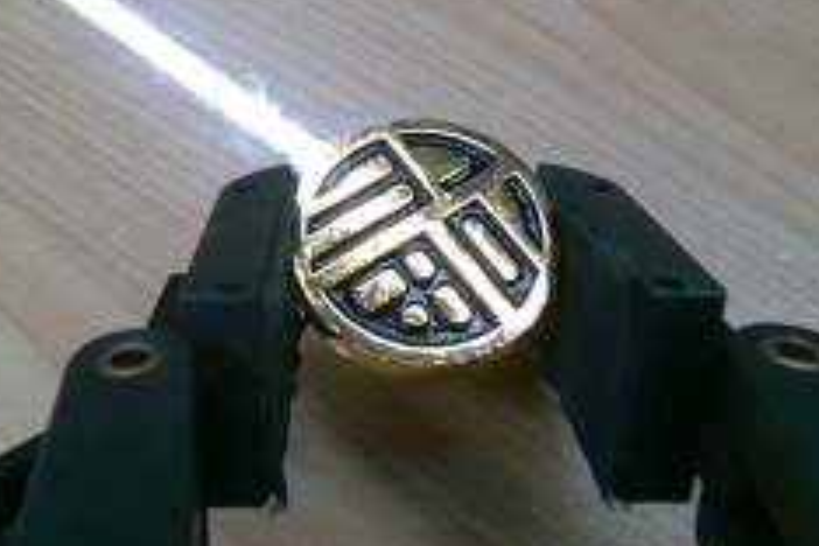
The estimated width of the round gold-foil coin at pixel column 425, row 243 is 2.7 cm.
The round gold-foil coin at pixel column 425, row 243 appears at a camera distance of 8.4 cm.
